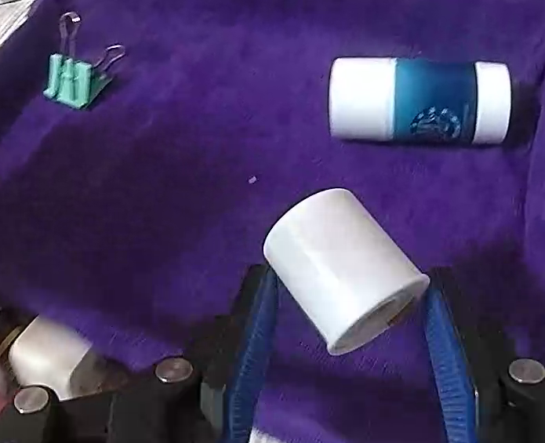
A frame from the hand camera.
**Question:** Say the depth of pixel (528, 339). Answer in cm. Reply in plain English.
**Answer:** In camera coordinates, pixel (528, 339) has a depth of 14.2 cm.

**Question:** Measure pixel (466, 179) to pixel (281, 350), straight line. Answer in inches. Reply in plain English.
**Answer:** As the crow flies, pixel (466, 179) to pixel (281, 350) is 4.1 in.

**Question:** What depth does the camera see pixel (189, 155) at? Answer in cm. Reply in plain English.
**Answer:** The distance between the lens and pixel (189, 155) is 23.2 cm.

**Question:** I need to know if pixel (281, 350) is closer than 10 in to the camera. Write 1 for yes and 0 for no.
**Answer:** 1

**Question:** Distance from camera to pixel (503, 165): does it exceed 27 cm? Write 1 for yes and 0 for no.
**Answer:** 0

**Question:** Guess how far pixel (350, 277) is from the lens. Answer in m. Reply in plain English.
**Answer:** From where the picture was taken, pixel (350, 277) is about 0.104 m away.

